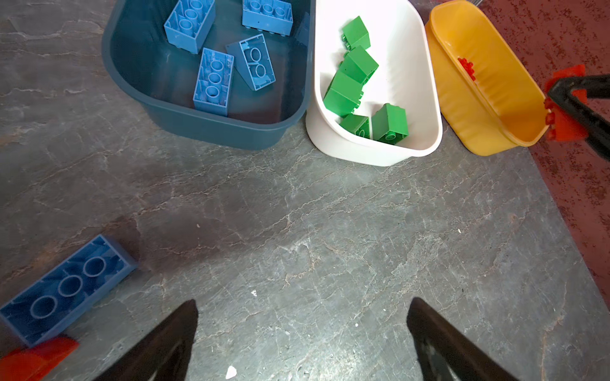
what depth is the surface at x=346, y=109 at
That's 27.8 cm.

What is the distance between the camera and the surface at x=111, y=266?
The depth is 16.0 cm.

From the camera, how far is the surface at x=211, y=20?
25.5 cm or so.

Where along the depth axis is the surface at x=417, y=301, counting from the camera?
8.9 cm from the camera.

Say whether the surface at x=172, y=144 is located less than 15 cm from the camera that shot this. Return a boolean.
False

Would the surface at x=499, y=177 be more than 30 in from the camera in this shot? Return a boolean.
False

